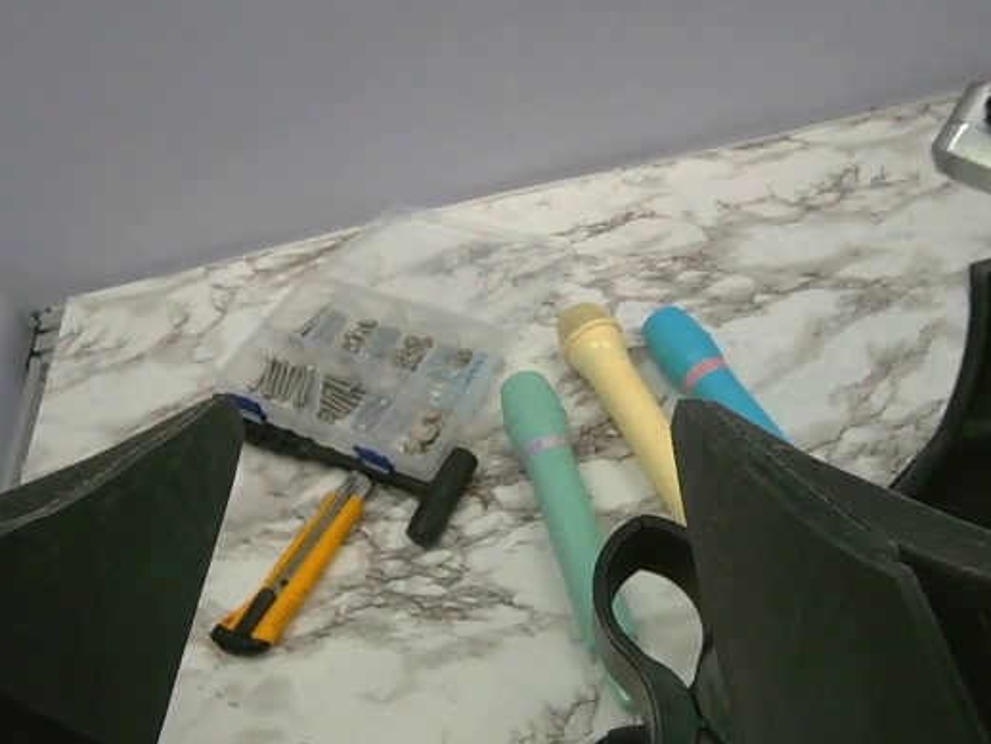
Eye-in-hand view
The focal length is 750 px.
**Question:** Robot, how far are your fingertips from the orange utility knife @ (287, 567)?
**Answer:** The orange utility knife @ (287, 567) is 398 mm away.

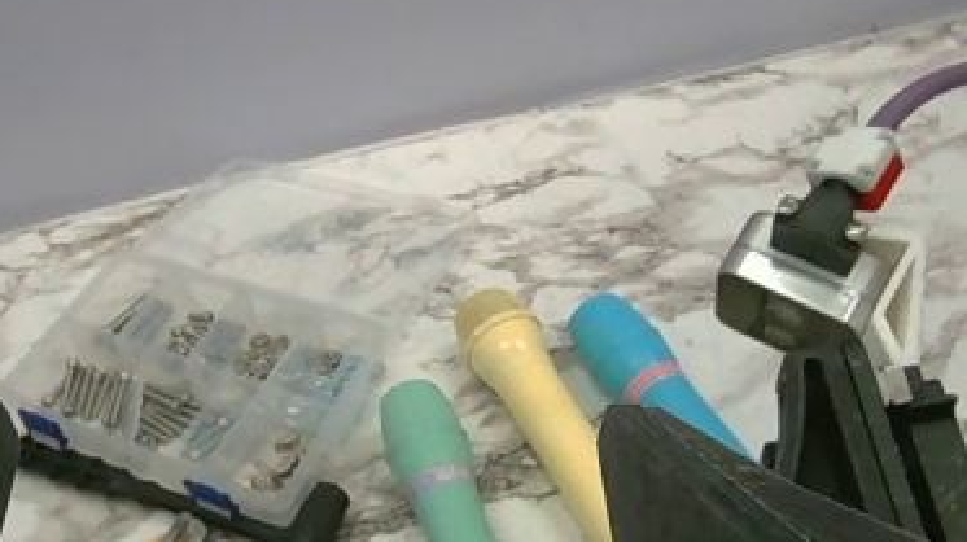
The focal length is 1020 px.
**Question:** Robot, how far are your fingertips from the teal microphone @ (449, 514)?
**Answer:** The teal microphone @ (449, 514) is 373 mm away.

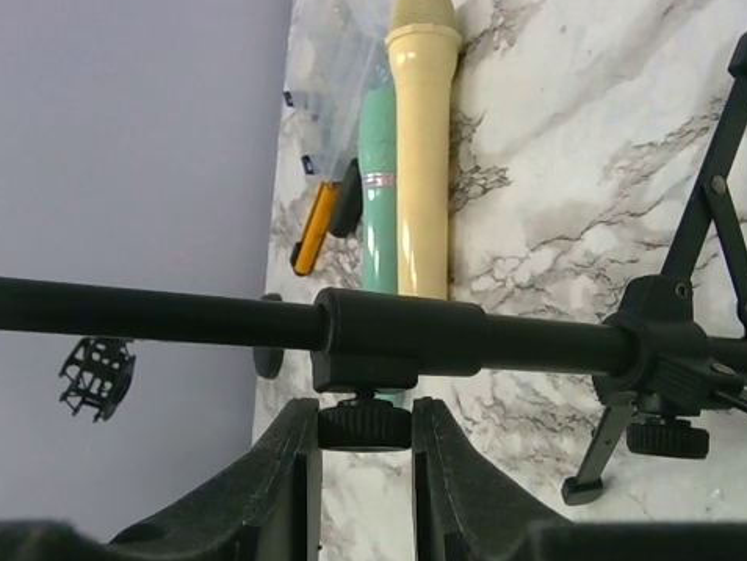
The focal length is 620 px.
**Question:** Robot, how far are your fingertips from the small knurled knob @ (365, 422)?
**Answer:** The small knurled knob @ (365, 422) is 15 mm away.

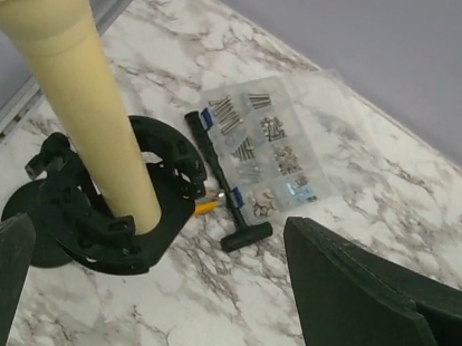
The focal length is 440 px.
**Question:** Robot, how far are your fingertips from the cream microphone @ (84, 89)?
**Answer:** The cream microphone @ (84, 89) is 80 mm away.

